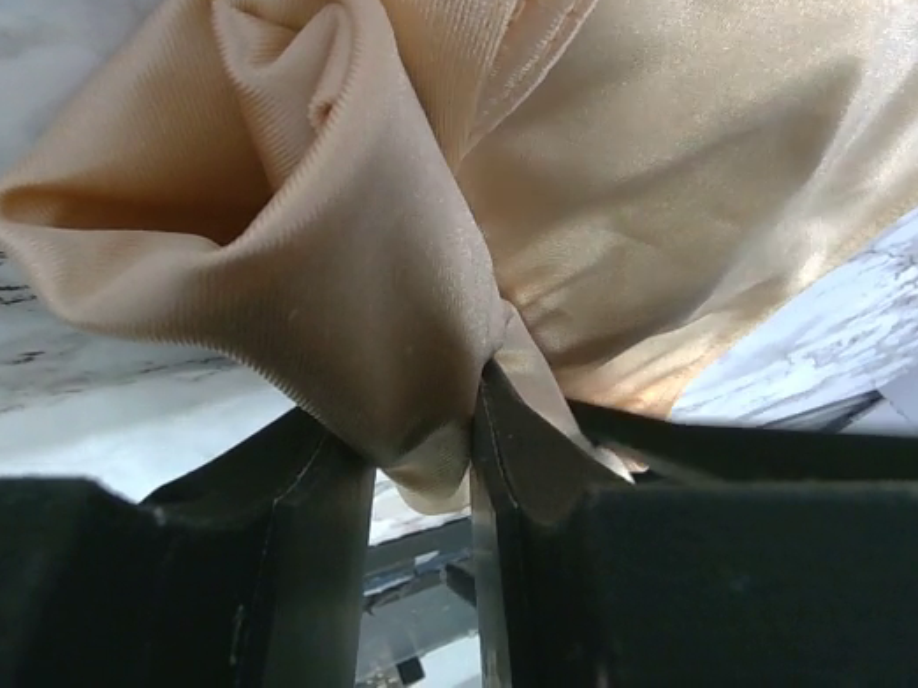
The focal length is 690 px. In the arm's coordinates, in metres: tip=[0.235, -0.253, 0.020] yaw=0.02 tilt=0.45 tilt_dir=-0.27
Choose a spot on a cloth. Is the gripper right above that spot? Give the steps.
Cloth: at (546, 108)
Spot straight below the gripper: (421, 360)
Offset right in the image ≈ 0.026 m
Offset up in the image ≈ 0.058 m
Image right, in the arm's axes = (cos(yaw), sin(yaw)) = (cos(0.02), sin(0.02)) = (1.000, 0.020)
Image up, in the arm's axes = (-sin(yaw), cos(yaw)) = (-0.020, 1.000)
Move = offset right * image right + offset up * image up = 0.026 * (1.000, 0.020) + 0.058 * (-0.020, 1.000) = (0.025, 0.059) m
Target = tip + move = (0.235, -0.253) + (0.025, 0.059) = (0.260, -0.194) m
Distance to move = sqrt(0.025^2 + 0.059^2) = 0.064 m
Lined up (within 0.02 m)? 0.064 >= 0.02, so no
